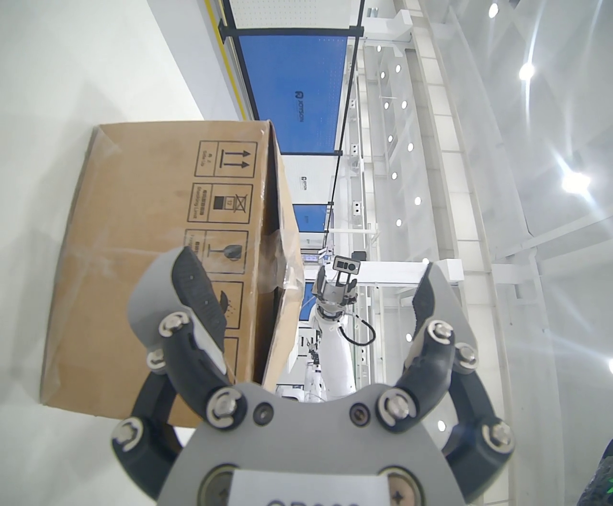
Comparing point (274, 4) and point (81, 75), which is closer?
point (81, 75)

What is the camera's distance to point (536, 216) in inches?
148.62

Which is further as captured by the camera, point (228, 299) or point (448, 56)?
point (448, 56)

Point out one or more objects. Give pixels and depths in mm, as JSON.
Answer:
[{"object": "box", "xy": [162, 239], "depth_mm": 178}]

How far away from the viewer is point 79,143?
0.18 meters

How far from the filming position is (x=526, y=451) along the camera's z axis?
3.60m

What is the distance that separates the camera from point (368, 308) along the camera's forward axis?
689.4 cm

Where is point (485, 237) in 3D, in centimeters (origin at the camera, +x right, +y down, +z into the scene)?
(349.9, -30.5, 452.6)

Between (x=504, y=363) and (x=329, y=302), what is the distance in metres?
5.44

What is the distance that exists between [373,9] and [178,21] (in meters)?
7.97

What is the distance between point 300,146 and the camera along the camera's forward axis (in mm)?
2916

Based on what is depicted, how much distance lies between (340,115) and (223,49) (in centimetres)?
124.8

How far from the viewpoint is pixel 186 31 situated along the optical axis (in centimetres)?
129.5

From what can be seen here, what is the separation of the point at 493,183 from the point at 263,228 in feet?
19.24

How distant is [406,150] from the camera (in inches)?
247.85

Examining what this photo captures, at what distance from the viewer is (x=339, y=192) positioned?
7.06 m

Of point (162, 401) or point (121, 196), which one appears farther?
point (121, 196)

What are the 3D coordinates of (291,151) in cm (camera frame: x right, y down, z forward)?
(-26.7, -134.1, 300.7)
